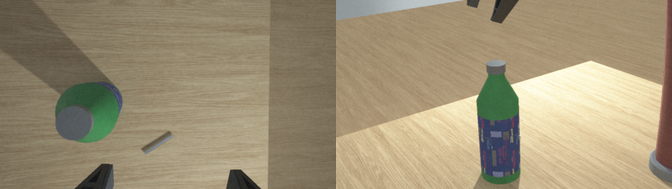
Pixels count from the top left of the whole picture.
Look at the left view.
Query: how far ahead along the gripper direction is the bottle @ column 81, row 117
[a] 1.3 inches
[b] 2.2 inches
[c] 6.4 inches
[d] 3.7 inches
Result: [b]
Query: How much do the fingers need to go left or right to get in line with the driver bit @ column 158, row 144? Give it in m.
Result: left by 0.018 meters
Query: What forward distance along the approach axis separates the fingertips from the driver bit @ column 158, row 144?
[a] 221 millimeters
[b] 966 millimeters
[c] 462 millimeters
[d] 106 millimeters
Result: [a]
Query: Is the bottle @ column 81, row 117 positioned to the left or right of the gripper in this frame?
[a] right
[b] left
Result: [b]
